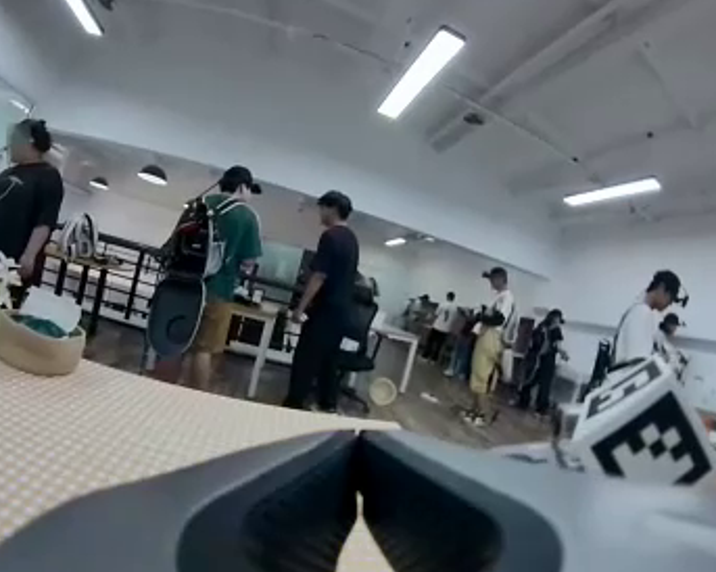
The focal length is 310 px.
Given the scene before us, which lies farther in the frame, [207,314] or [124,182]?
[124,182]

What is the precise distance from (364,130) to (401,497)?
4.26 metres

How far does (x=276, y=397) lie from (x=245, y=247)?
55.01 inches

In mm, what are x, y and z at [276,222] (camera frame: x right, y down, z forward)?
(-1239, -969, 4635)

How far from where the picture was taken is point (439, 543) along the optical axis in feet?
0.23

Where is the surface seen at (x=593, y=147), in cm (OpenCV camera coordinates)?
(281.8, -161.9, 306.1)

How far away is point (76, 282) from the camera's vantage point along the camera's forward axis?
9.978ft

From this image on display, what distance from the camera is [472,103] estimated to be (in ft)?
8.05

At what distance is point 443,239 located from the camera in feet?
13.76

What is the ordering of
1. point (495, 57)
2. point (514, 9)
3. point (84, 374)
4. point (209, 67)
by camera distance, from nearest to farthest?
point (84, 374) < point (514, 9) < point (495, 57) < point (209, 67)

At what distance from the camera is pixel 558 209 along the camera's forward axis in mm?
4615

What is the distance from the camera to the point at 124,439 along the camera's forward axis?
0.40m

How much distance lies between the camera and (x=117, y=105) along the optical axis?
290.6 cm

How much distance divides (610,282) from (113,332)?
642.5 centimetres

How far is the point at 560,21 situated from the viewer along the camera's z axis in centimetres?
184.3

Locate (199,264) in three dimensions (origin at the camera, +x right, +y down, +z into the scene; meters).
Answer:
(-0.889, -0.119, 1.644)

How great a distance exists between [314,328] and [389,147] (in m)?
2.79

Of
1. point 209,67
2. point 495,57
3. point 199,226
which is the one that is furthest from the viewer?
point 209,67

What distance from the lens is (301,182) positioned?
3.62 meters

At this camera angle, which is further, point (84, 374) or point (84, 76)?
point (84, 76)

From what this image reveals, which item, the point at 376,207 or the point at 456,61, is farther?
the point at 376,207

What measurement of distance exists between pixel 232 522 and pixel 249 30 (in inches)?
163.74

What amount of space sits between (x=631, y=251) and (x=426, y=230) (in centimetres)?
307.8
